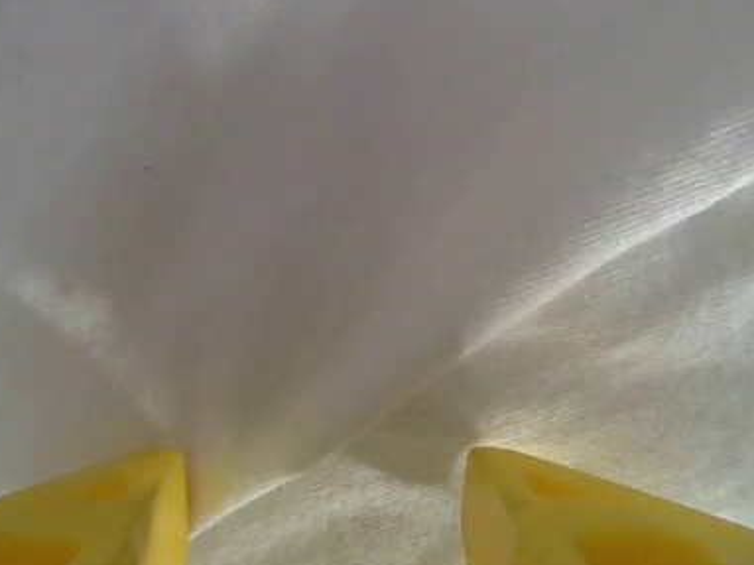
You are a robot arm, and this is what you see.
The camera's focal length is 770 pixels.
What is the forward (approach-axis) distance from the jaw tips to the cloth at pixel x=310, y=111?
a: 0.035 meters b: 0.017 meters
b

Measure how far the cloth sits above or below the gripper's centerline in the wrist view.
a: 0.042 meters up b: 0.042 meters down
a

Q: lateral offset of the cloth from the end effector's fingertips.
0.002 meters to the left

